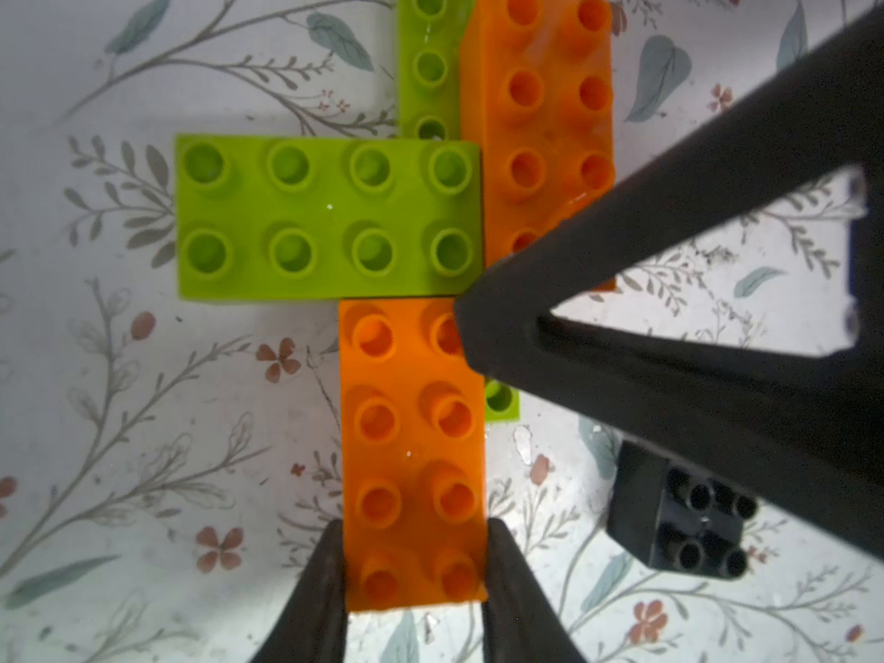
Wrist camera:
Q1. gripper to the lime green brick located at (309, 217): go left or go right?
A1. left

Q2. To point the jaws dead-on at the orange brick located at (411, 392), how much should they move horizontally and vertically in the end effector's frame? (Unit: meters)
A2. left 0.002 meters, up 0.039 meters

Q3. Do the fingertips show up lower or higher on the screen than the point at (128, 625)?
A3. higher

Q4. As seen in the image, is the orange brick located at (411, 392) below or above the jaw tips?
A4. above

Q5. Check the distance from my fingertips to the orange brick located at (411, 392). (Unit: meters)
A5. roughly 0.039 meters

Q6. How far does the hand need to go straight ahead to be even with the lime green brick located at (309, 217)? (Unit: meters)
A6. roughly 0.021 meters

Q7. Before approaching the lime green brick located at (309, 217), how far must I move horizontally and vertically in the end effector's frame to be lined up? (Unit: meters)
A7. left 0.025 meters, up 0.072 meters

